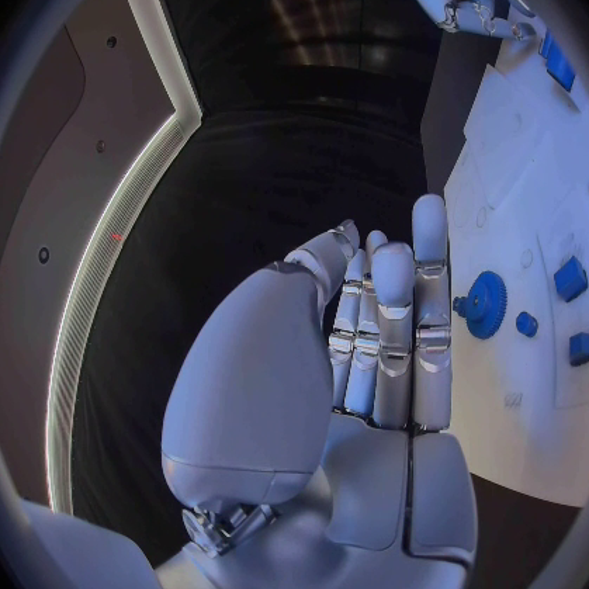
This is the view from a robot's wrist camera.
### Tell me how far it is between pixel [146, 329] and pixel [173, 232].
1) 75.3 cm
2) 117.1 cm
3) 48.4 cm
3

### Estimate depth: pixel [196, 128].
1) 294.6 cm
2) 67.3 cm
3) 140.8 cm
3

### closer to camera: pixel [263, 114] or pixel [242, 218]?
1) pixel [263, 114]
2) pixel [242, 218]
2

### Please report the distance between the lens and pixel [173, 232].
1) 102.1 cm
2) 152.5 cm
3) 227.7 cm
1

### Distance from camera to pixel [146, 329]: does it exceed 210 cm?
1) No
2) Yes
1

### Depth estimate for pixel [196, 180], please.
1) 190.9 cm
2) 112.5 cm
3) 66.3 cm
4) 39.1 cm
2

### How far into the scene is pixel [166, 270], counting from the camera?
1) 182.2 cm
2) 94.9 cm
2

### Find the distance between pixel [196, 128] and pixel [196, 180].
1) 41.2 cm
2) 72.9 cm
2

